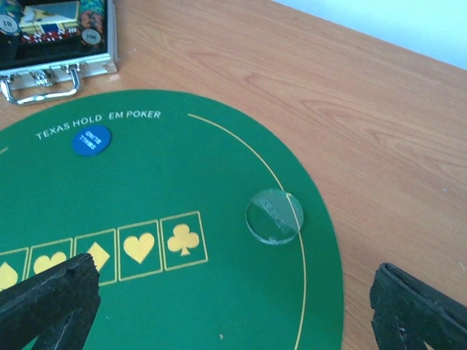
[request] In the real world, how wide is the blue disc near (91, 140)? Give it in cm. Answer in JSON.
[reply] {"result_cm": 4.9}
[request] How much distance separates the camera from the blue disc near (91, 140)? Give it in cm. Answer in JSON.
[reply] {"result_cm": 36.4}
